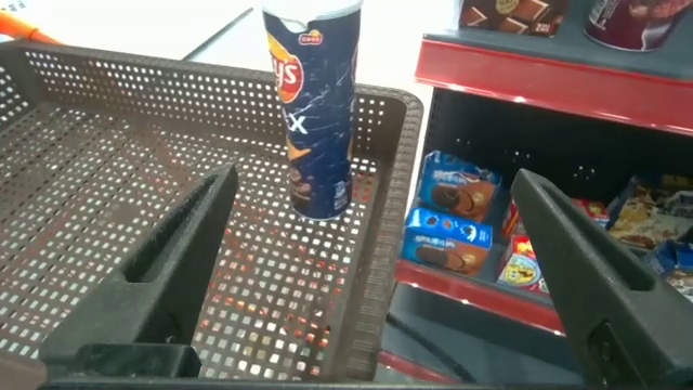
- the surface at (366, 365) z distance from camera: 20 centimeters.
